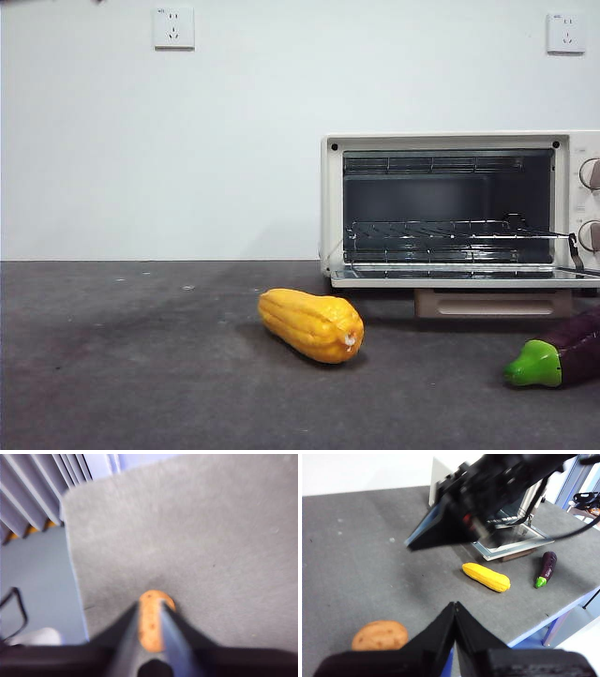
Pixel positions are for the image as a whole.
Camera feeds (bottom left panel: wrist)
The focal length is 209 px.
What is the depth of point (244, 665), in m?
0.053
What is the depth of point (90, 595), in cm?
38.0
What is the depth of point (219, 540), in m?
0.413
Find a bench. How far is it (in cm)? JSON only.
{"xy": [209, 547], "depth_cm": 40.7}
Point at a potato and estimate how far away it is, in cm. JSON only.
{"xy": [152, 623], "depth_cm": 29.3}
